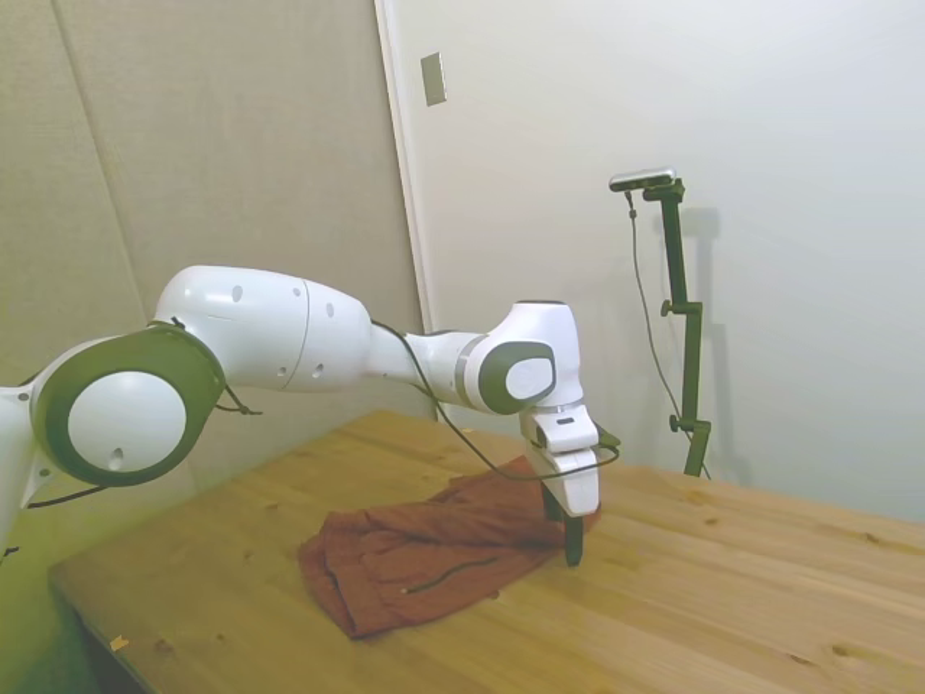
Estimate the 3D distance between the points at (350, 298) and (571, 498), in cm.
34.8
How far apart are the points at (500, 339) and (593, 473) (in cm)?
19.3
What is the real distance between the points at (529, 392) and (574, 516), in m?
0.183
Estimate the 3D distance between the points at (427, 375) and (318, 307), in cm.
24.3
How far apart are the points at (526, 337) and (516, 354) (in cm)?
3.9
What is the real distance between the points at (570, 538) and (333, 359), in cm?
40.4
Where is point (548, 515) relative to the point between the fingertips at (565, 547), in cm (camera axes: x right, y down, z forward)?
-1.9, -3.4, 3.3
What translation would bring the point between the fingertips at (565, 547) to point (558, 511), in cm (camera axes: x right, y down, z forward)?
-0.4, -4.0, 3.4
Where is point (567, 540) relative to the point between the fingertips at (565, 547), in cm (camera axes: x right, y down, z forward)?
-0.8, -2.9, -5.4
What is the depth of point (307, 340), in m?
0.500
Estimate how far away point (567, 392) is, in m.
0.708
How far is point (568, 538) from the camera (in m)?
0.720
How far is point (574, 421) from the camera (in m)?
0.694
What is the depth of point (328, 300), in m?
0.512
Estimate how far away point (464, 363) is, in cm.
66.2
